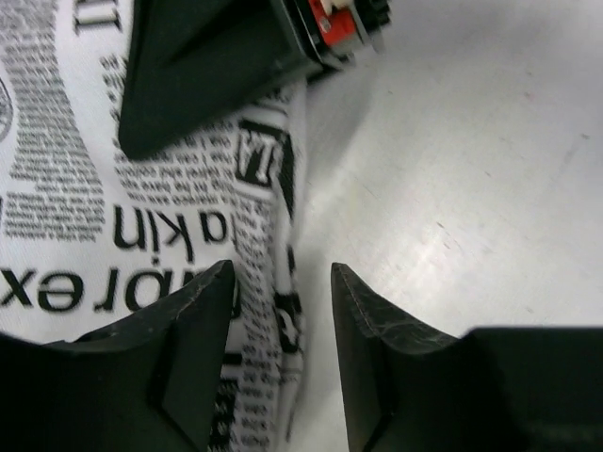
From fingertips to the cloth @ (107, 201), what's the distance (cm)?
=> 8.5 cm
